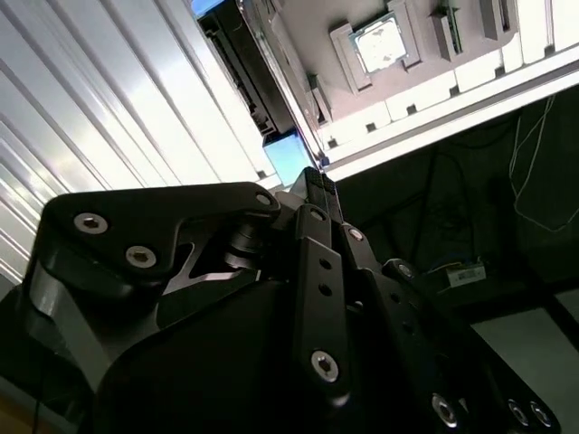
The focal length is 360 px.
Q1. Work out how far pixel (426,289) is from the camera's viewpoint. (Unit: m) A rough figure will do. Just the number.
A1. 0.12

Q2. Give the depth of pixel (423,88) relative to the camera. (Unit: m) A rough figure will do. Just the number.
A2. 0.32

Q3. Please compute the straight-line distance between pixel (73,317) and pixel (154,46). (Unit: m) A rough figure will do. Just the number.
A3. 0.30

